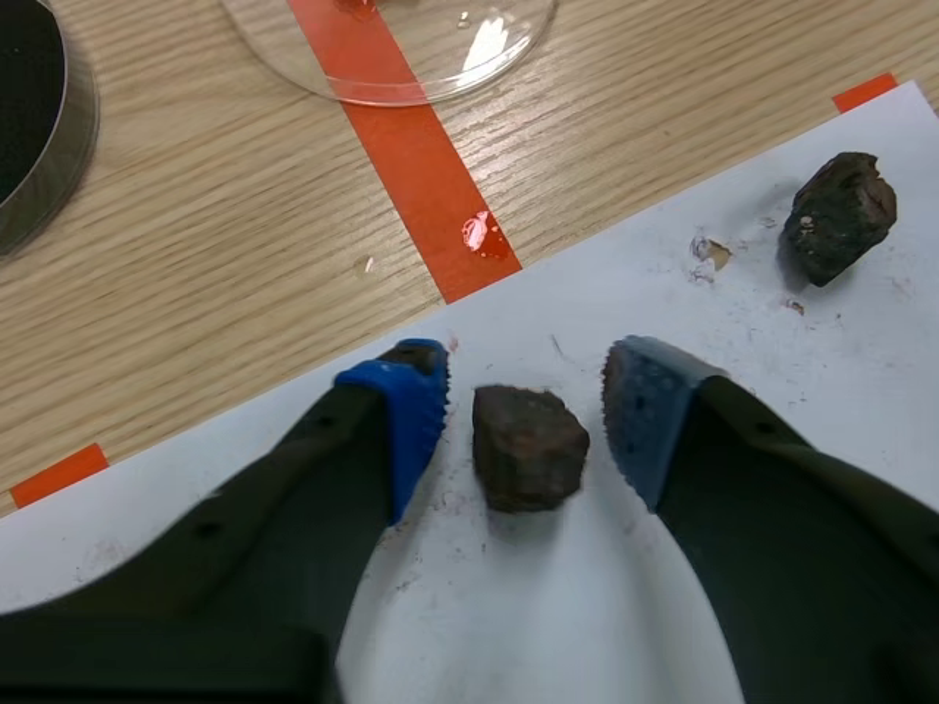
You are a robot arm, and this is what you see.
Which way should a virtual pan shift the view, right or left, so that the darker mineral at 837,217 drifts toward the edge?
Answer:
Left
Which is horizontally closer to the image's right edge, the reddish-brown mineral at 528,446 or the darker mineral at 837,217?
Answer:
The darker mineral
